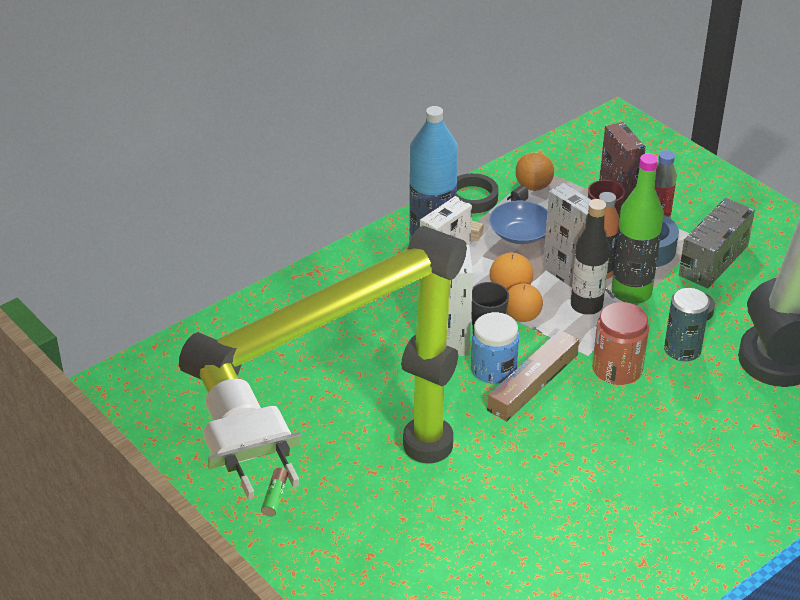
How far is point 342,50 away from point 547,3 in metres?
0.767

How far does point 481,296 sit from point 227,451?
2.509 ft

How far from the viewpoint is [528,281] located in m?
2.869

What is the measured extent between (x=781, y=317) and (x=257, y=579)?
1.200 metres

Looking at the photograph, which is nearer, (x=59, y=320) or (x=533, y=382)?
(x=533, y=382)

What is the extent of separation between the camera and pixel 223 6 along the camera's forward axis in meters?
5.431

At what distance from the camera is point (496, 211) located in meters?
3.049

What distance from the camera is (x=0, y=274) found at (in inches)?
171.25

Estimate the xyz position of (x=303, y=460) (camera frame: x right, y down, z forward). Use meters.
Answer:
(-0.159, 0.265, 2.592)

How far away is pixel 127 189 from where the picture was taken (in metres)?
4.644

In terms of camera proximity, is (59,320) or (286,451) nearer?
(286,451)

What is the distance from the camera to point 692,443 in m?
2.624

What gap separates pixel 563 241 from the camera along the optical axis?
287.7cm

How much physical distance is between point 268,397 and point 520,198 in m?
0.707

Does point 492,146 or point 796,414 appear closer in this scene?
point 796,414

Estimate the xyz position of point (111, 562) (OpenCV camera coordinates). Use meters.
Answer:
(-0.406, 0.369, 2.210)

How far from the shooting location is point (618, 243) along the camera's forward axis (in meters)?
2.832
